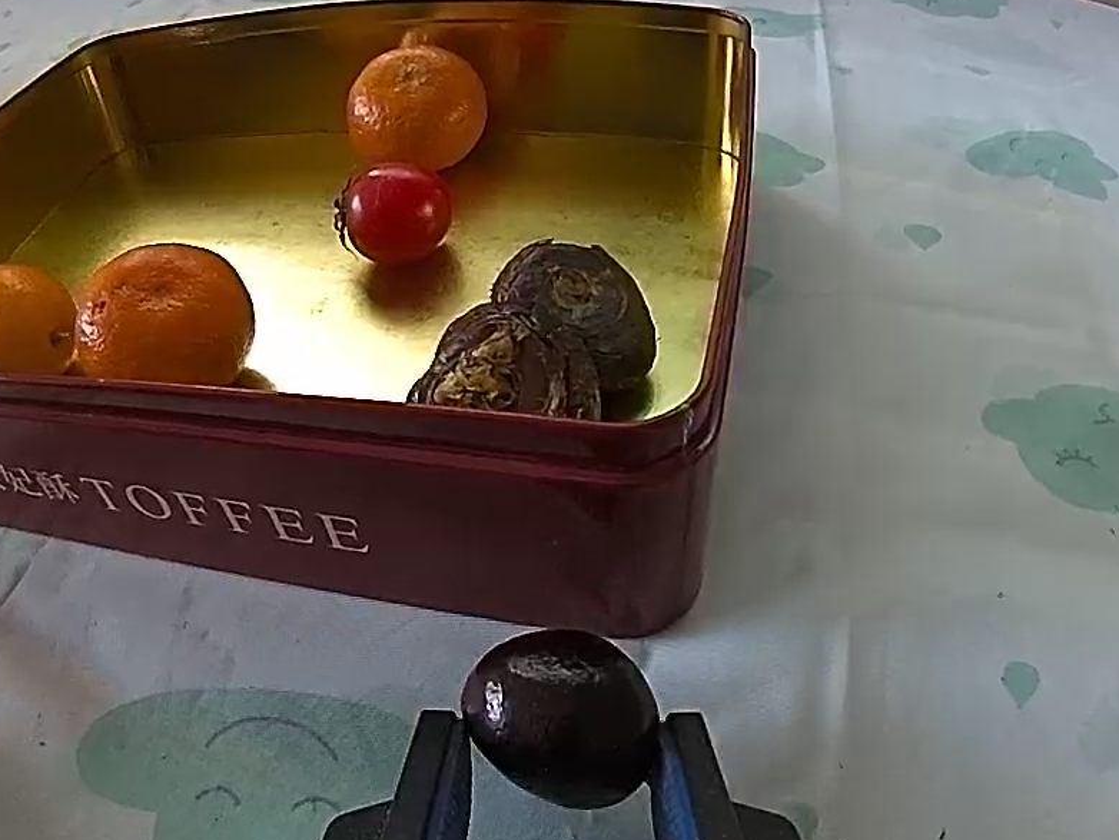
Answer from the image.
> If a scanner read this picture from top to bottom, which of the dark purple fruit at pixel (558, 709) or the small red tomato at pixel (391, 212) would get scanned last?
the dark purple fruit
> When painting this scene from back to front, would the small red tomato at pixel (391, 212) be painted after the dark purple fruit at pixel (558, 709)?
no
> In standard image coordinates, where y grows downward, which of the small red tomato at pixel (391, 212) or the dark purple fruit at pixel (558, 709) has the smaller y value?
the small red tomato
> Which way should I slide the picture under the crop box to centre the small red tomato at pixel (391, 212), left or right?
right
